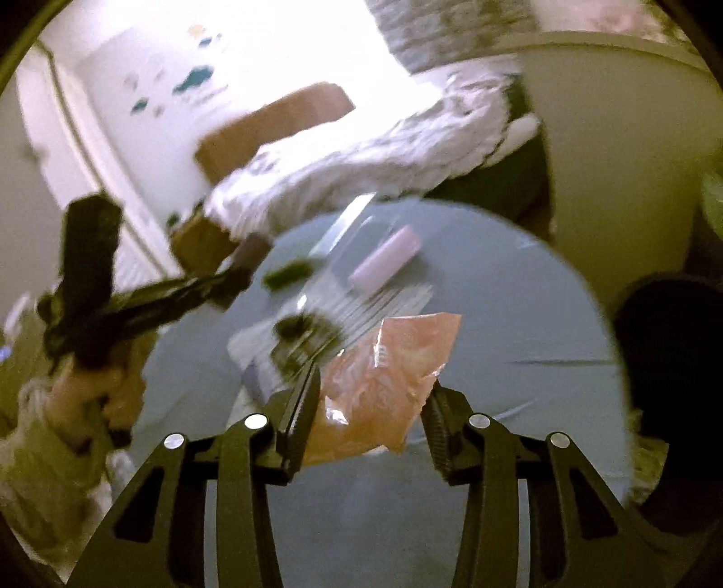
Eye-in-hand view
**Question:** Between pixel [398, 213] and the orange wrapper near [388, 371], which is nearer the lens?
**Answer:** The orange wrapper near [388, 371]

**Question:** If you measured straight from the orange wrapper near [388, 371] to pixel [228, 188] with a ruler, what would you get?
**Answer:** Roughly 2184 mm

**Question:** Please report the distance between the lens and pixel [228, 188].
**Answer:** Roughly 1817 mm

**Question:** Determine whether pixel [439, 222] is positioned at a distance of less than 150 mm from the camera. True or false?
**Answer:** False

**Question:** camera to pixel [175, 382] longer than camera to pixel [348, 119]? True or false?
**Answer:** False

